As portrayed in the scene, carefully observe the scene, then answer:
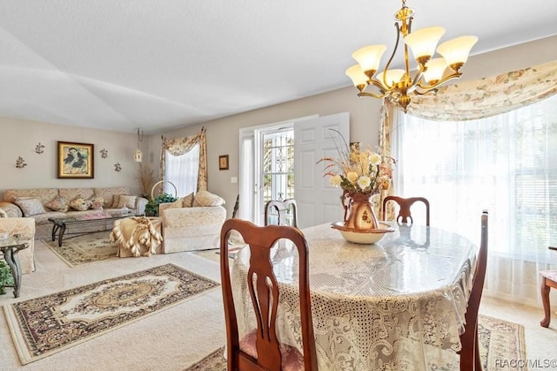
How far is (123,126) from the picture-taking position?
241 inches

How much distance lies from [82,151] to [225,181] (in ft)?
11.8

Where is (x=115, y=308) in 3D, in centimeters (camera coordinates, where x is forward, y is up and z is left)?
(224, -106, 141)

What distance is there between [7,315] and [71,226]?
2.89m

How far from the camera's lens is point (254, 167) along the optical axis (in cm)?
470

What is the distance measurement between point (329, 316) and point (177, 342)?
4.66 feet

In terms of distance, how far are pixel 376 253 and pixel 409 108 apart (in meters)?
2.13

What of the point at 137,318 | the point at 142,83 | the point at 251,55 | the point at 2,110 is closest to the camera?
the point at 137,318

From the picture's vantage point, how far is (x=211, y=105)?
14.5 ft

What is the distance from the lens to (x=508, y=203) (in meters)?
2.45

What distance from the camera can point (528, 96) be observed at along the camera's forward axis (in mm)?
2273

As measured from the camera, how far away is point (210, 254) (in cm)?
388

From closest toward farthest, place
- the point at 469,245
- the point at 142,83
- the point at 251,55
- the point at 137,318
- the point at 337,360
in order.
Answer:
1. the point at 337,360
2. the point at 469,245
3. the point at 137,318
4. the point at 251,55
5. the point at 142,83

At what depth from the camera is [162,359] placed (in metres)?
1.65

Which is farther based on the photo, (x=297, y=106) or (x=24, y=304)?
(x=297, y=106)

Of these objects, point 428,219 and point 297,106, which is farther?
point 297,106

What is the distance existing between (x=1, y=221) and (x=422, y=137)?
194 inches

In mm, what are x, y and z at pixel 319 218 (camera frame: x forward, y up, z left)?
(3618, -459, -574)

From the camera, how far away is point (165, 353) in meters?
1.70

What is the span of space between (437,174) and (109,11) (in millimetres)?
3396

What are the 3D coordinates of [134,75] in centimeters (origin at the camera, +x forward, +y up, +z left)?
(328, 138, 181)

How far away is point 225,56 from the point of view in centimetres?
272

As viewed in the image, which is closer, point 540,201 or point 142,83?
point 540,201
